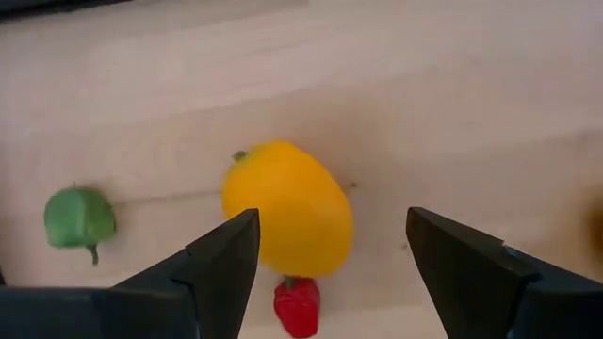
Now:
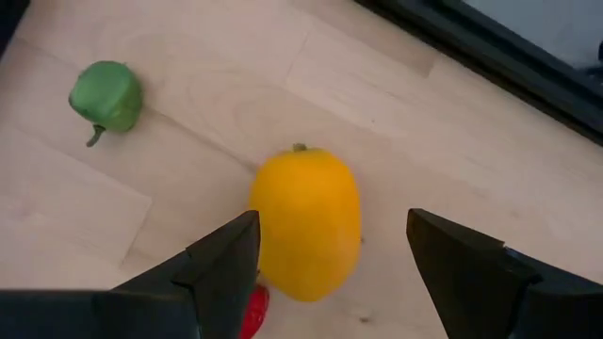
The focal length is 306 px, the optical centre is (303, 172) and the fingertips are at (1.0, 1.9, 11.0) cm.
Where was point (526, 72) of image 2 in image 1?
out of view
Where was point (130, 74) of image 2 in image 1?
[80, 191]
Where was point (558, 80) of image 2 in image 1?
out of view
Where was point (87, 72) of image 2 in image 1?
[47, 213]
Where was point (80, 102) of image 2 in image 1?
[57, 239]
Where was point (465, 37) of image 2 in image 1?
out of view
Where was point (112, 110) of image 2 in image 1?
[85, 228]
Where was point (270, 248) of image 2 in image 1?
[271, 252]
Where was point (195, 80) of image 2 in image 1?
[129, 156]
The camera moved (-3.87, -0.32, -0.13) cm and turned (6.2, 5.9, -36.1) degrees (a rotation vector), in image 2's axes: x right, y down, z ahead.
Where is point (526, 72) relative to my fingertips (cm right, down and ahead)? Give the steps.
Match in image 1: out of view, so can't triangulate
Depth by eye ≈ 18.0 cm
Right of the camera ≈ 13.3 cm
Down from the camera ≈ -6.0 cm
From the fingertips = (right, down, depth) − fingertips = (13.3, -6.0, 18.0) − (1.0, 1.9, 11.0) = (12.3, -7.9, 7.0) cm
Between the fingers? no
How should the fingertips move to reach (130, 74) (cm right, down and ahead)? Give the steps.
Match in image 1: (80, 191)
Lens distortion: small
Without the rotation = (80, 191) rotated by (-6.2, -5.9, 36.1) degrees = (57, 70)
Parallax in x = 57 − 130 = -73 px
Pixels from centre = 57 − 303 = -246 px
Depth = (focal length × move right − pixels from centre × move ahead) / parallax = (306 × (-3.87) − (-246) × (-0.13)) / (-73) = (-1184.22 − 31.98) / (-73) = -1216.2 / (-73) = 16.7 cm
Right of the camera = (x − centre x) × depth / focal length = (130 − 303) × 16.7 / 306 = -9.4 cm
Down from the camera = (y − centre y) × depth / focal length = (74 − 172) × 16.7 / 306 = -5.3 cm
From the fingertips = (right, down, depth) − fingertips = (-9.4, -5.3, 16.7) − (1.0, 1.9, 11.0) = (-10.4, -7.2, 5.7) cm
Between the fingers? no
